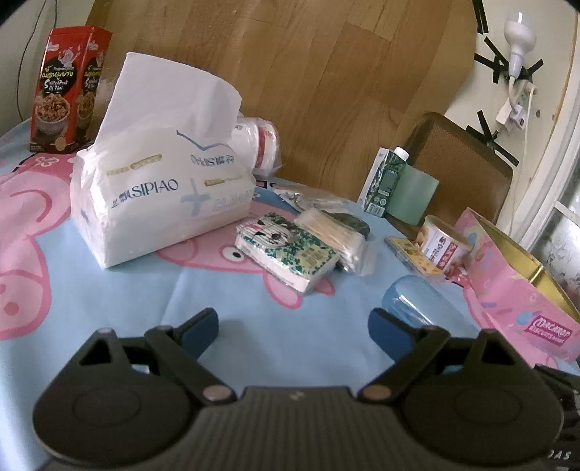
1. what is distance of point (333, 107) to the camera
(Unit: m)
Close to 0.428m.
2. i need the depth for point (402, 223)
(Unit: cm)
Looks like 46.4cm.
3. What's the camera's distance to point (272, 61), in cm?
Around 37.5cm.
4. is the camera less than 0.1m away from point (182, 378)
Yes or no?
Yes.
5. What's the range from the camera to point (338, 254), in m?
0.232m or so.
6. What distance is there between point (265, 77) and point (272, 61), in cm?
3.1cm or so.
